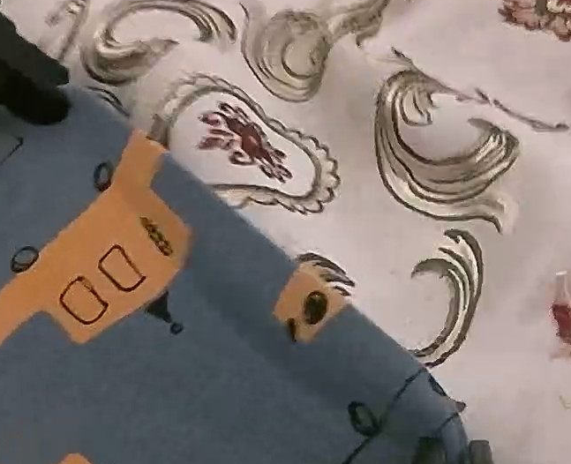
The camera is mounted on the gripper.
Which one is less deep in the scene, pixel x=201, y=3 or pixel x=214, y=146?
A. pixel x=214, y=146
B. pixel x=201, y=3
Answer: A. pixel x=214, y=146
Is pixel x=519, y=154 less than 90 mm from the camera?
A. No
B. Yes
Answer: A. No
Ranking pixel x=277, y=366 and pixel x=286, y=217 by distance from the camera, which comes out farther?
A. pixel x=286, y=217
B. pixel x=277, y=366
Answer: A. pixel x=286, y=217
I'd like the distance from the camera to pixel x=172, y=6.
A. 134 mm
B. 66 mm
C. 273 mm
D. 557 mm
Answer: C. 273 mm
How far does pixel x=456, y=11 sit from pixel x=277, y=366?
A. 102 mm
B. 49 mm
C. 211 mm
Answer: C. 211 mm
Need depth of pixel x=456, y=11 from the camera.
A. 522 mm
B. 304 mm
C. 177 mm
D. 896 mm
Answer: B. 304 mm
